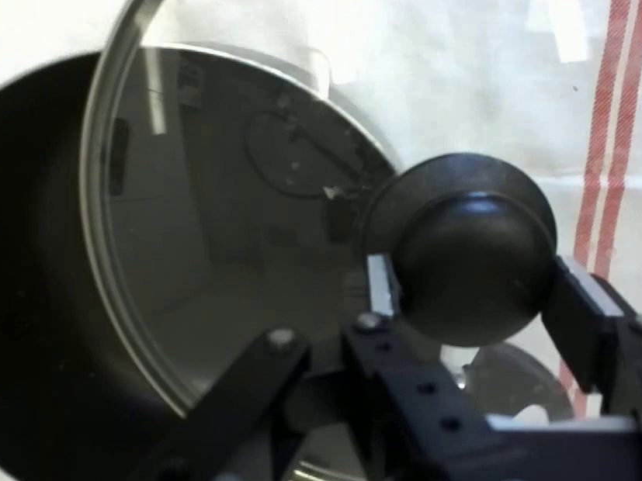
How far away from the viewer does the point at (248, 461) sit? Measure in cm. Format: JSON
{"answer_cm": 9.1}
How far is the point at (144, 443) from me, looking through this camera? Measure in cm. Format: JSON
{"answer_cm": 37.0}
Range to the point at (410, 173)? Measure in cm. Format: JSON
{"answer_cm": 16.8}
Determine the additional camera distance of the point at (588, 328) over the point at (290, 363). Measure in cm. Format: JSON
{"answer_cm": 2.4}
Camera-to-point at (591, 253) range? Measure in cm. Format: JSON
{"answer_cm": 33.6}
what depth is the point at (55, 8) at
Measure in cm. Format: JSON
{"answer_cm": 32.4}
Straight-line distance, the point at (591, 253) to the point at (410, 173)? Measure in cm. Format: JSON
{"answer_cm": 22.0}
